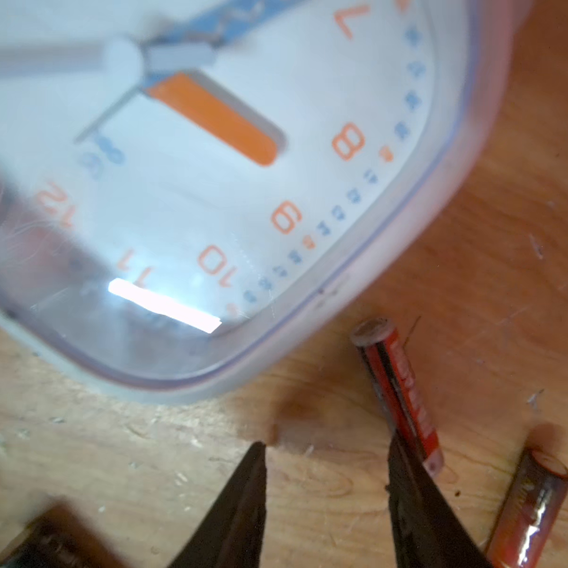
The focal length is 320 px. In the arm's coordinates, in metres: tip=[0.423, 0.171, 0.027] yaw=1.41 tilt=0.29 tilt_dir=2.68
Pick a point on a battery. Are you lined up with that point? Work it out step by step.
Battery: pixel (376, 338)
Where the gripper would land: (330, 437)
Offset right in the picture: about 0.012 m
Offset up in the picture: about 0.035 m
Picture right, in the arm's axes = (cos(yaw), sin(yaw)) = (cos(1.41), sin(1.41)) = (0.160, 0.987)
Picture up, in the arm's axes = (-sin(yaw), cos(yaw)) = (-0.987, 0.160)
Move = offset right * picture right + offset up * picture up = 0.012 * (0.160, 0.987) + 0.035 * (-0.987, 0.160) = (-0.033, 0.017) m
New position = tip + move = (0.423, 0.171) + (-0.033, 0.017) = (0.390, 0.188) m
Distance to move = sqrt((-0.033)^2 + 0.017^2) = 0.037 m
Lined up (within 0.02 m)? 0.037 >= 0.02, so no
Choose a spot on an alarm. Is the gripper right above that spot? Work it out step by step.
Alarm: pixel (165, 172)
Where the gripper would land: (330, 437)
Offset right in the picture: about -0.031 m
Offset up in the picture: about 0.073 m
Picture right, in the arm's axes = (cos(yaw), sin(yaw)) = (cos(1.41), sin(1.41)) = (0.160, 0.987)
Picture up, in the arm's axes = (-sin(yaw), cos(yaw)) = (-0.987, 0.160)
Move = offset right * picture right + offset up * picture up = -0.031 * (0.160, 0.987) + 0.073 * (-0.987, 0.160) = (-0.077, -0.019) m
New position = tip + move = (0.423, 0.171) + (-0.077, -0.019) = (0.346, 0.152) m
Distance to move = sqrt((-0.077)^2 + (-0.019)^2) = 0.079 m
Lined up (within 0.02 m)? 0.079 >= 0.02, so no
